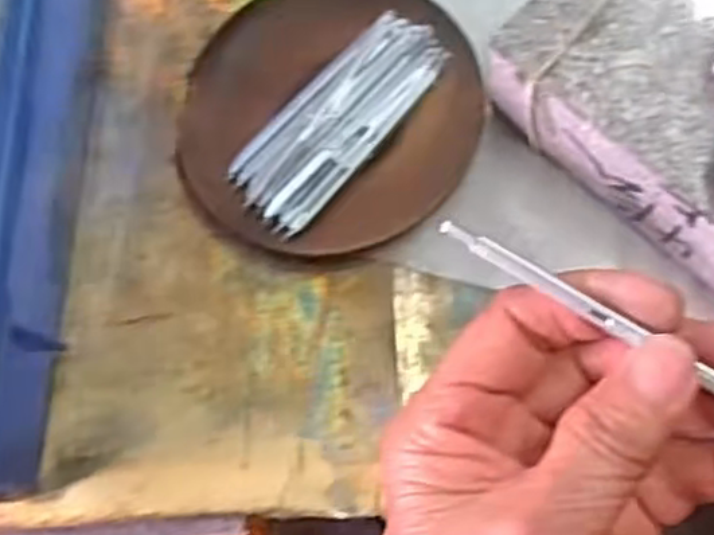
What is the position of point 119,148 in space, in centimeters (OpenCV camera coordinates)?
(-9.5, -5.0, 39.7)

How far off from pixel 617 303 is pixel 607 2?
0.436ft

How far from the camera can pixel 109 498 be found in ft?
1.167

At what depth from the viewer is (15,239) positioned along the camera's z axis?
0.328 metres

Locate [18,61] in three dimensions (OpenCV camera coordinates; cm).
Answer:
(-11.2, -7.0, 32.8)

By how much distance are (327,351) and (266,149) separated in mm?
80

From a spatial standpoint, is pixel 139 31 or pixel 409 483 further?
pixel 139 31

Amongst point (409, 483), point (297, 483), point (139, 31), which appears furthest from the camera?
point (139, 31)

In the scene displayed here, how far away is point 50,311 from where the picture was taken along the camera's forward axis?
0.367m

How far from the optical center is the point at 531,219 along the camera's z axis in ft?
1.160

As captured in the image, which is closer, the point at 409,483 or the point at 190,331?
the point at 409,483

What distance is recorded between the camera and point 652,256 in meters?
0.343

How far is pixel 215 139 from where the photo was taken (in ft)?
1.223

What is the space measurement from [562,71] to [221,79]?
14.2 cm

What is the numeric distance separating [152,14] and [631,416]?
283 mm

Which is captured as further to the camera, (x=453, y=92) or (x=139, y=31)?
(x=139, y=31)

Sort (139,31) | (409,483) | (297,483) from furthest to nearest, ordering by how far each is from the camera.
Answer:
(139,31) > (297,483) > (409,483)

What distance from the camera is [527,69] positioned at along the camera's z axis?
1.007 feet

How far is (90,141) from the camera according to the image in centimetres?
39.8

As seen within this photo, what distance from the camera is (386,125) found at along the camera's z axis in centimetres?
36.2

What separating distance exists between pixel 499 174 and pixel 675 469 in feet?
0.496

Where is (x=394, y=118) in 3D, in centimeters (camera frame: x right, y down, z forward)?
(1.5, -5.8, 36.3)

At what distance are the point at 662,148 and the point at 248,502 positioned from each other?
186mm
